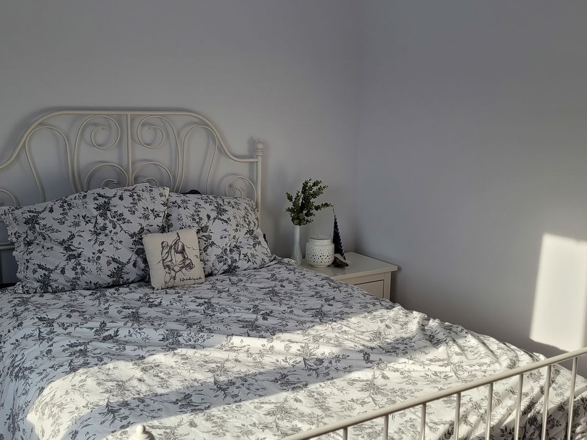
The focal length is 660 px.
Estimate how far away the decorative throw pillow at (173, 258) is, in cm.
276.6
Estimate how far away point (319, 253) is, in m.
3.416
